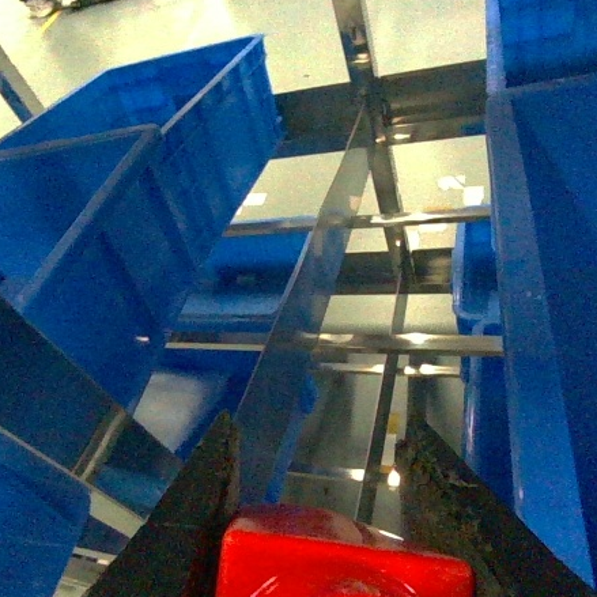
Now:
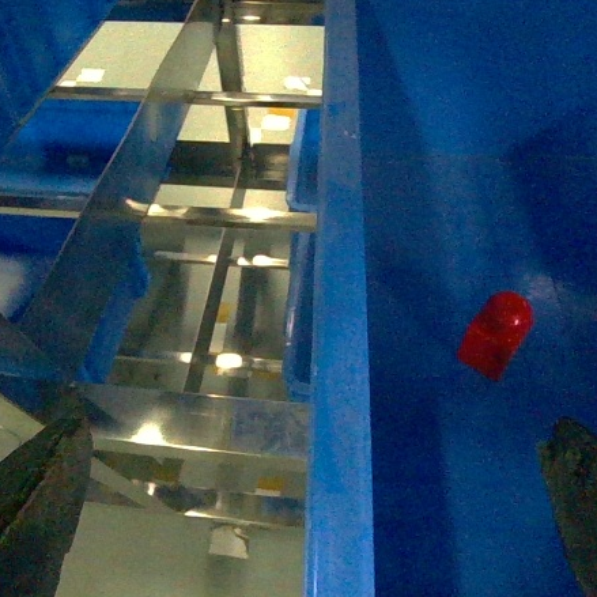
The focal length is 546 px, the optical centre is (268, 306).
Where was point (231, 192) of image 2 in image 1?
[393, 299]
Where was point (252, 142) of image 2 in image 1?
[411, 248]
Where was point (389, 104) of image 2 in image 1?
[564, 222]
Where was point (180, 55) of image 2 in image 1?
[340, 186]
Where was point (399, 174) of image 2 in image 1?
[583, 293]
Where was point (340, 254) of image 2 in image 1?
[540, 440]
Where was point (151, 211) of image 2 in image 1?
[321, 339]
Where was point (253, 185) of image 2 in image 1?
[415, 290]
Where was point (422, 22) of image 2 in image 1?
[594, 141]
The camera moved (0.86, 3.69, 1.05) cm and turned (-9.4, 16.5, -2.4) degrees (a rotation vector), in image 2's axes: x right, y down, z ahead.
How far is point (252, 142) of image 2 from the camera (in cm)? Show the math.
Match in image 1: (411, 248)
Lens distortion: small
With the camera's turn undone = (411, 248) rotated by (9.4, -16.5, 2.4) degrees = (256, 161)
Disparity in y = 161 − 142 = 19 px
Pixels from centre = 161 − 306 = -145 px
Depth = (focal length × move down − pixels from centre × move ahead) ÷ disparity = (546 × 3.69 − (-145) × 1.05) ÷ 19 = (2014.74 − (-152.25)) ÷ 19 = 2166.99 ÷ 19 = 114.1 cm
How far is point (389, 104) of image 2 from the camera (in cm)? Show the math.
Match in image 1: (564, 222)
Lens distortion: small
With the camera's turn undone = (564, 222) rotated by (9.4, -16.5, 2.4) degrees = (395, 149)
Disparity in y = 149 − 104 = 45 px
Pixels from centre = 149 − 306 = -157 px
Depth = (focal length × move down − pixels from centre × move ahead) ÷ disparity = (546 × 3.69 − (-157) × 1.05) ÷ 45 = (2014.74 − (-164.85)) ÷ 45 = 2179.59 ÷ 45 = 48.4 cm
